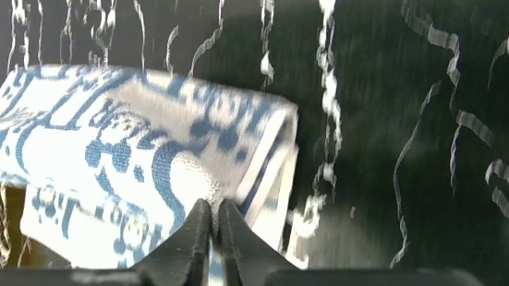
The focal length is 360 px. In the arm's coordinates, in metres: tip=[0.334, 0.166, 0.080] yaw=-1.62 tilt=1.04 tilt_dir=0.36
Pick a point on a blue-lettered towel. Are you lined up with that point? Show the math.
Blue-lettered towel: at (114, 148)
Where the gripper would land, going straight down: (274, 200)
Error right in the picture ≈ -0.052 m
Error up in the picture ≈ 0.026 m
Picture right, in the arm's axes = (cos(yaw), sin(yaw)) = (cos(-1.62), sin(-1.62)) = (-0.049, -0.999)
Picture up, in the arm's axes = (-sin(yaw), cos(yaw)) = (0.999, -0.049)
Move = error right · picture right + error up · picture up = -0.052 · (-0.049, -0.999) + 0.026 · (0.999, -0.049) = (0.029, 0.051) m
Target = tip + move = (0.334, 0.166) + (0.029, 0.051) = (0.363, 0.217) m
Distance to move = √(0.029² + 0.051²) = 0.059 m
Lined up (within 0.02 m)? 0.059 ≥ 0.02, so no
